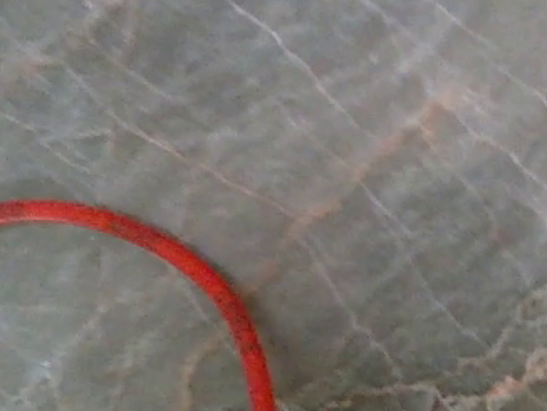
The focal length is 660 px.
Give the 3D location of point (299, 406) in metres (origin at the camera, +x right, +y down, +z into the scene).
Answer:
(0.004, 0.030, 0.097)

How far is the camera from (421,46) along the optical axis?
0.10 meters

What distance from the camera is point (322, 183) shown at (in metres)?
0.10

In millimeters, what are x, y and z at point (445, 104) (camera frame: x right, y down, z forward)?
(25, -15, 95)

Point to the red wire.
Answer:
(245, 348)

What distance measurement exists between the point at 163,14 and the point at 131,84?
12 millimetres

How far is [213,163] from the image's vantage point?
0.10 meters

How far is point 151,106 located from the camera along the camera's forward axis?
4.17 inches

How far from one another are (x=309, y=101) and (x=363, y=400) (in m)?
0.04

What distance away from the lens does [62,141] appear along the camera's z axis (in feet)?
0.36

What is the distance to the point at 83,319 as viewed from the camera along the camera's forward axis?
0.11m

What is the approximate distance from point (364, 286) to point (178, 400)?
0.112 ft

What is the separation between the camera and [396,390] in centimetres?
9.4

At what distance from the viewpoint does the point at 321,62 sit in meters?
0.10
